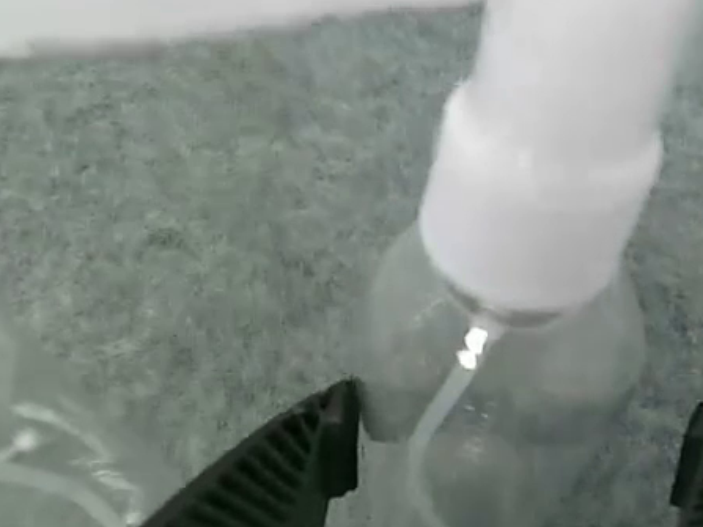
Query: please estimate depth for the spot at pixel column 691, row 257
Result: It's about 21.4 cm away.
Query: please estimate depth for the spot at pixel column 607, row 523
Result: It's about 18.1 cm away.
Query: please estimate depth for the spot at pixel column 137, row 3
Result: It's about 27.8 cm away.
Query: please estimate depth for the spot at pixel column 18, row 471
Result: It's about 19.4 cm away.
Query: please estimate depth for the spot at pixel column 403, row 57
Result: It's about 25.9 cm away.
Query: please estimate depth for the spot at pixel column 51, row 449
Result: It's about 19.7 cm away.
